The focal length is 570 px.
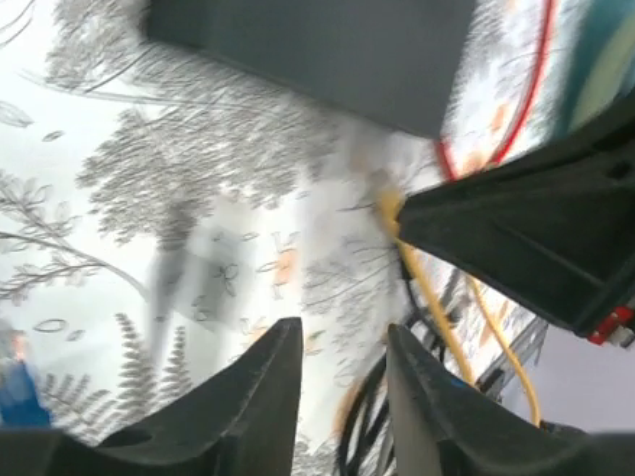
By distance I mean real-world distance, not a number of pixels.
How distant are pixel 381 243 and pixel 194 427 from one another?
241 mm

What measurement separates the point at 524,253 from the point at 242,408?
151 millimetres

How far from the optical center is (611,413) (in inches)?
30.60

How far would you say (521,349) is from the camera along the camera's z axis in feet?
2.374

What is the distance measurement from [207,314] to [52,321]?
0.062 m

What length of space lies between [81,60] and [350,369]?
0.764ft

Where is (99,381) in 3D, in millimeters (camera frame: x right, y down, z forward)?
(-70, 46, 182)

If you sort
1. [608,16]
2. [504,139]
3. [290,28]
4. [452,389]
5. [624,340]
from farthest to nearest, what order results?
[608,16]
[504,139]
[624,340]
[290,28]
[452,389]

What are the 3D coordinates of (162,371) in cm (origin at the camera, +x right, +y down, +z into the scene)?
(-5.5, 4.8, 20.4)

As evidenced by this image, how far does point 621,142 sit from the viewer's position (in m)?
0.197

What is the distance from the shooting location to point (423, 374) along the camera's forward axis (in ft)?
0.332

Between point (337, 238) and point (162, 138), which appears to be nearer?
point (162, 138)

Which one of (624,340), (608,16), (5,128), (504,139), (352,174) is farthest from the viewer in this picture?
(608,16)

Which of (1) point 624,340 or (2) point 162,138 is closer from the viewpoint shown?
(2) point 162,138

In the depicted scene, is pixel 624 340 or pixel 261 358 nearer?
pixel 261 358

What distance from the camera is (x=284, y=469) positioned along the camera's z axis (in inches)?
4.61

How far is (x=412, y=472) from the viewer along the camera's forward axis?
0.294 ft

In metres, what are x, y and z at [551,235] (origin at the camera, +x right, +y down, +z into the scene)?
(0.085, -0.001, 0.201)

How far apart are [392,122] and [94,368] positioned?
0.471ft

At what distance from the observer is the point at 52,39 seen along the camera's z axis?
5.57 inches

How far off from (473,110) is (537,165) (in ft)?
0.553

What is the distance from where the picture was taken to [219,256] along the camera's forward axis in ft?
0.692

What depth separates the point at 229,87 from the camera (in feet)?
0.626
